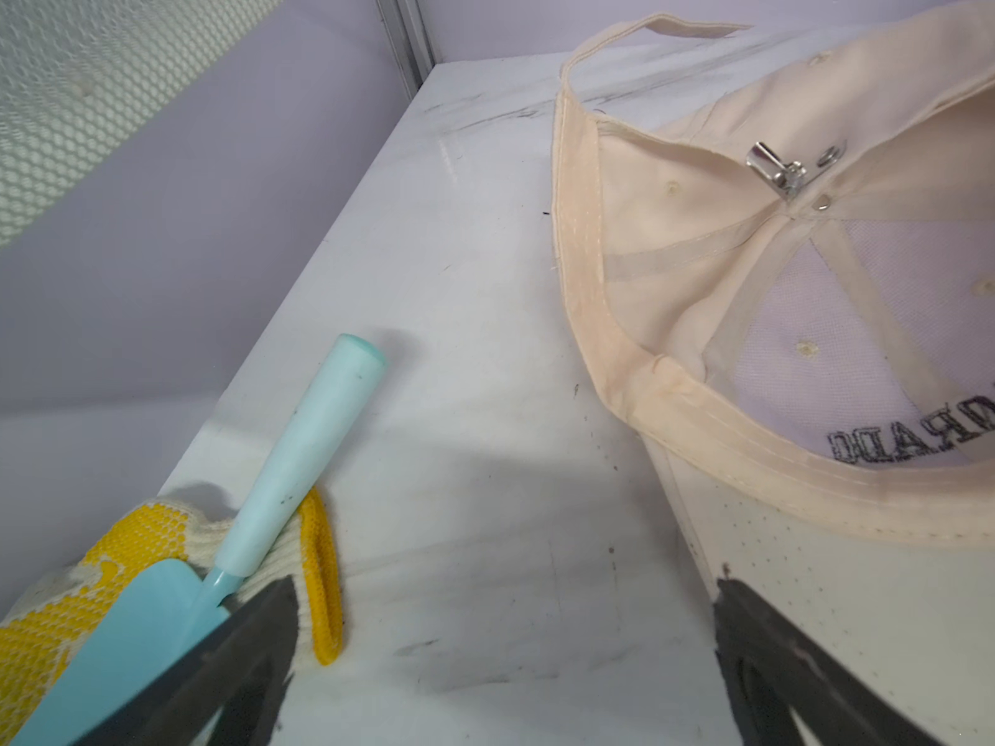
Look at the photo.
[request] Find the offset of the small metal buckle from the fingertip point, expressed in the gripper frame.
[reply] 100 mm right, then 79 mm up, then 110 mm forward
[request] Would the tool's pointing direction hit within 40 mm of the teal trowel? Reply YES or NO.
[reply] NO
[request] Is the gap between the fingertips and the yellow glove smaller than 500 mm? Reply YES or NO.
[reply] YES
